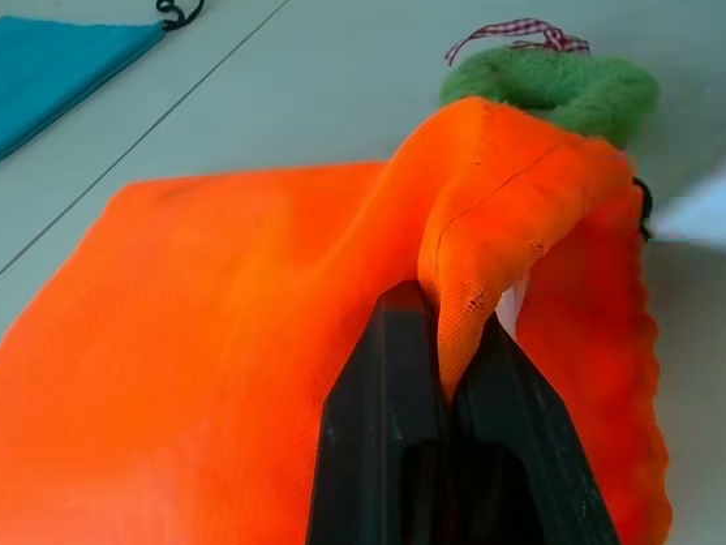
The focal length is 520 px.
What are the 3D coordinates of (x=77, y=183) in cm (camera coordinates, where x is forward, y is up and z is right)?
(27.9, 4.8, -15.3)

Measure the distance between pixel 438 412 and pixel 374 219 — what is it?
5.0cm

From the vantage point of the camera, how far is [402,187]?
0.345 feet

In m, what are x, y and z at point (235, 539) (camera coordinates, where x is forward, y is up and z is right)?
(0.093, -0.048, -0.023)

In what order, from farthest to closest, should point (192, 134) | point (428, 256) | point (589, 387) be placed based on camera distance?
point (192, 134)
point (589, 387)
point (428, 256)

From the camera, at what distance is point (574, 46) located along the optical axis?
0.228 m

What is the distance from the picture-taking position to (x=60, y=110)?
328mm

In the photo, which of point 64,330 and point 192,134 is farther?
point 192,134

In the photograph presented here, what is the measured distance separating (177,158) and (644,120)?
21.9cm

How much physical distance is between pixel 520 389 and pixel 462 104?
0.064m

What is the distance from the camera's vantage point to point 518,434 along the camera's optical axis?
61 mm

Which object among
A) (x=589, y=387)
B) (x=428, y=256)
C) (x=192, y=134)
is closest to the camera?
(x=428, y=256)

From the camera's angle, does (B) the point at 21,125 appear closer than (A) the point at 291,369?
No

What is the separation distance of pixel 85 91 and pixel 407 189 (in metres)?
0.319

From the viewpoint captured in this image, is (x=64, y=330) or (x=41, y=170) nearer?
(x=64, y=330)

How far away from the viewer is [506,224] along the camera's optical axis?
0.079 metres

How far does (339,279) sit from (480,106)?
0.148 feet

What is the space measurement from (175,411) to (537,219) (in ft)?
0.279

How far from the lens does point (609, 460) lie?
11.1 centimetres

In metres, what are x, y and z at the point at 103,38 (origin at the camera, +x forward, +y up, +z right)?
(0.384, 0.175, -0.194)

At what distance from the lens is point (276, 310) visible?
0.117 meters

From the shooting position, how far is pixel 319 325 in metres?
0.103

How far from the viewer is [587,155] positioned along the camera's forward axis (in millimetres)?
95
